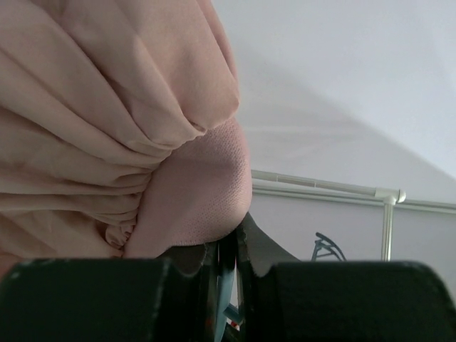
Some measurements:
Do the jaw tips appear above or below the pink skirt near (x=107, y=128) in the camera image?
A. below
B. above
A.

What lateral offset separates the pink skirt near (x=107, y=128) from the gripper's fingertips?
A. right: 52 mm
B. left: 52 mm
B.

